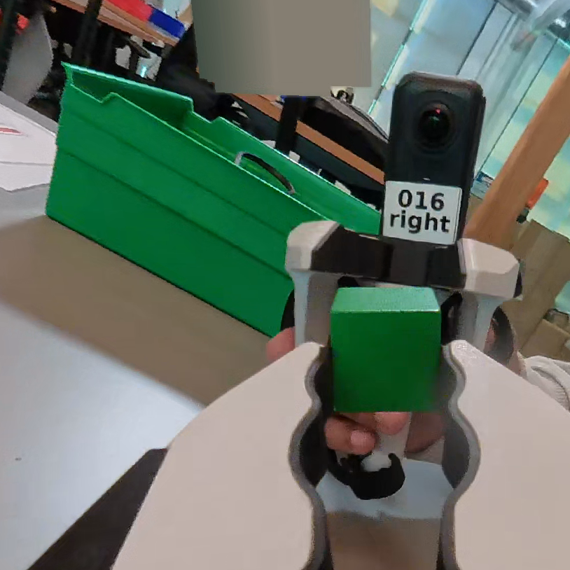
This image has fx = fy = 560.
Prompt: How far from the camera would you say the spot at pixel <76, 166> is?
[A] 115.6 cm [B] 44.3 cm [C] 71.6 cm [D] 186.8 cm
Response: B

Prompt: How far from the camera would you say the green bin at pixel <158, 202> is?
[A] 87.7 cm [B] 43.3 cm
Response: B

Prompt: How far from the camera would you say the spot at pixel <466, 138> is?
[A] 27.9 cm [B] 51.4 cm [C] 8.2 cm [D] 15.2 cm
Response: A

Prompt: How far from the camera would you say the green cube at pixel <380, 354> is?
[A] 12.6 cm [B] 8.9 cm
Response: A

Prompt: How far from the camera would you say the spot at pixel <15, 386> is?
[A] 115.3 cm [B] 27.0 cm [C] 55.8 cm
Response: B

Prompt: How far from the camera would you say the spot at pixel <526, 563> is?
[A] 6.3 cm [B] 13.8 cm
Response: A

